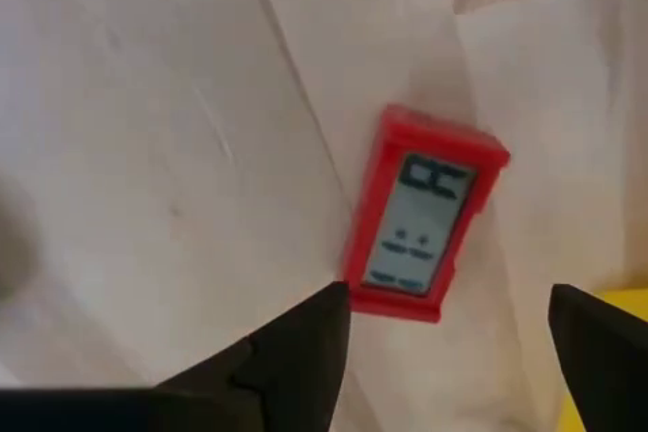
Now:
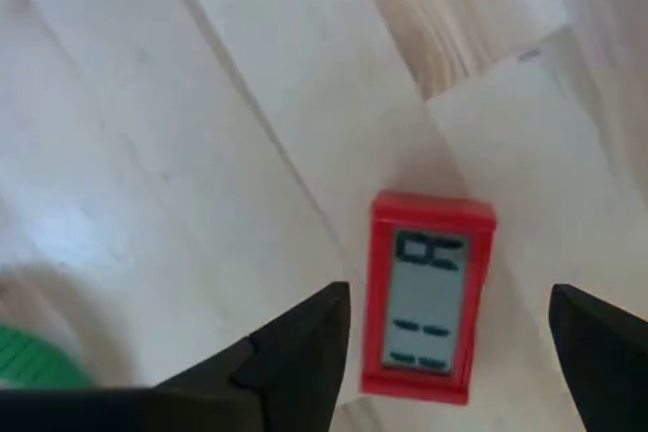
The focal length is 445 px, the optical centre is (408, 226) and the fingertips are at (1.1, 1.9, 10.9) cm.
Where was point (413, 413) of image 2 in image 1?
[385, 329]
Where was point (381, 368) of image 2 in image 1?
[361, 286]
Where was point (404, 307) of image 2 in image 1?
[396, 230]
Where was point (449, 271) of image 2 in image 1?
[448, 199]
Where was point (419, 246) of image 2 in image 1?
[424, 171]
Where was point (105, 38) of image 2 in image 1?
out of view
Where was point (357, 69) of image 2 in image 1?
out of view
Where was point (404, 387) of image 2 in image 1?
[380, 305]
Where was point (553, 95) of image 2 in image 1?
[579, 35]
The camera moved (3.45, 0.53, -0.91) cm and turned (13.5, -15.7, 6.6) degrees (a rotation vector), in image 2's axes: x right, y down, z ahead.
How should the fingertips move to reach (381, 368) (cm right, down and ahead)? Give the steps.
Match in image 1: (361, 286)
Lens distortion: small
With the camera's turn undone = (361, 286) rotated by (-13.5, 15.7, -6.6) degrees = (499, 398)
Disparity in x = 499 - 381 = 118 px
Pixels from centre = 499 - 408 = 91 px
Depth = (focal length · move right - pixels from centre · move ahead) / disparity = (445 · 3.45 - 91 · (-0.91)) / 118 = (1535.25 - (-82.81)) / 118 = 1618.06 / 118 = 13.7 cm
Right of the camera = (x - centre x) · depth / focal length = (381 - 408) · 13.7 / 445 = -0.8 cm
Down from the camera = (y - centre y) · depth / focal length = (368 - 226) · 13.7 / 445 = 4.4 cm
From the fingertips = (right, down, depth) - fingertips = (-0.8, 4.4, 13.7) - (1.1, 1.9, 10.9) = (-1.9, 2.5, 2.8) cm
If I closed now, would that point be between the fingertips? no
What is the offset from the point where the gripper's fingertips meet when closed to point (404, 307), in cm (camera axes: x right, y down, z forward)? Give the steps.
Match in image 1: (396, 230)
Lens distortion: small
With the camera's turn undone = (396, 230) rotated by (-13.5, 15.7, -6.6) degrees = (529, 333)
Disparity in x = 529 - 404 = 125 px
Pixels from centre = 529 - 408 = 121 px
Depth = (focal length · move right - pixels from centre · move ahead) / disparity = (445 · 3.45 - 121 · (-0.91)) / 125 = (1535.25 - (-110.11)) / 125 = 1645.36 / 125 = 13.2 cm
Right of the camera = (x - centre x) · depth / focal length = (404 - 408) · 13.2 / 445 = -0.1 cm
Down from the camera = (y - centre y) · depth / focal length = (307 - 226) · 13.2 / 445 = 2.4 cm
From the fingertips = (right, down, depth) - fingertips = (-0.1, 2.4, 13.2) - (1.1, 1.9, 10.9) = (-1.2, 0.5, 2.3) cm
If I closed now, would that point be between the fingertips? no
